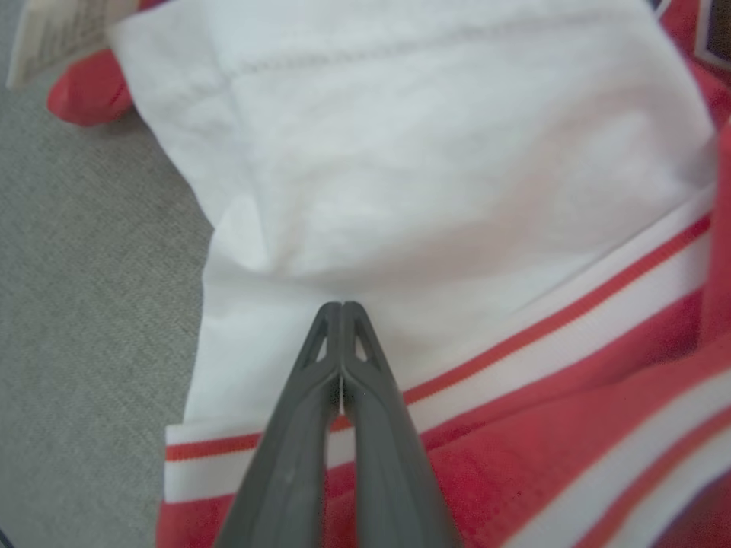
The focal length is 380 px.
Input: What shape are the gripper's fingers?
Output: They are long and taper to narrow tips that meet.
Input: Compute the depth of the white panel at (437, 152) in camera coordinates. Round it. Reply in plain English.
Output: Maybe 0.07 m.
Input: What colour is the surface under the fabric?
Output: Grey.
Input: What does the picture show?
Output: A gripper with dark tapered fingers is held over red and white fabric with striped bands, lying on a plain surface.
